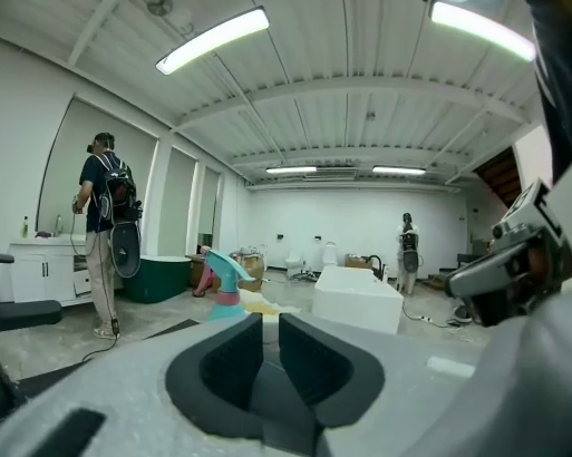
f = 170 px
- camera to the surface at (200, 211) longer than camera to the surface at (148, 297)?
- Yes
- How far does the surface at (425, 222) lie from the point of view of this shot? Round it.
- 3.9 metres
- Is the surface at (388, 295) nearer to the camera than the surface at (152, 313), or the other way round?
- The surface at (388, 295)
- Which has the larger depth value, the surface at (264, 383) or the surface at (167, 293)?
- The surface at (167, 293)
